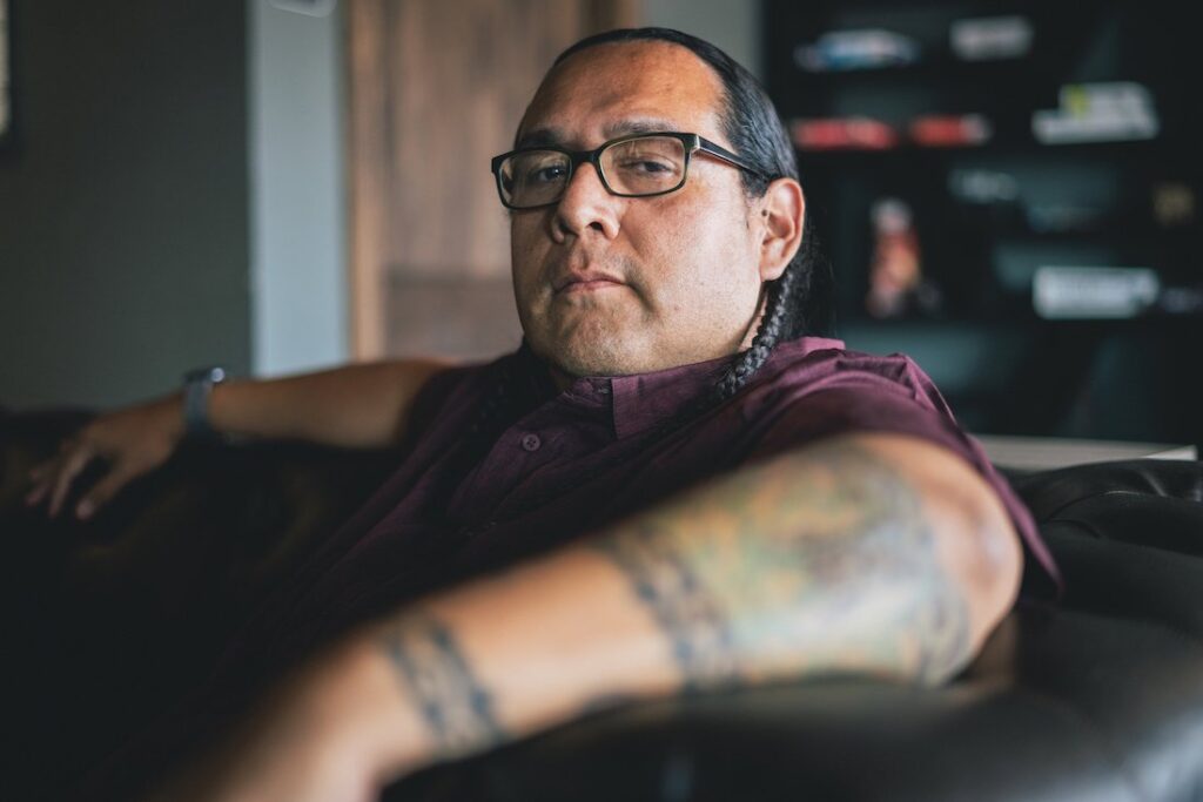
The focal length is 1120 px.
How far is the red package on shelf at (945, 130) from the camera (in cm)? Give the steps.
Endpoints: (908, 131), (991, 130)
Real span ≈ 33.8 cm
Span in the image = sqrt((991 - 908)^2 + (131 - 130)^2) = 83 px
Distance from the camera = focal length * real span / span in the image = 1120 * 33.8 / 83 = 456.1 cm
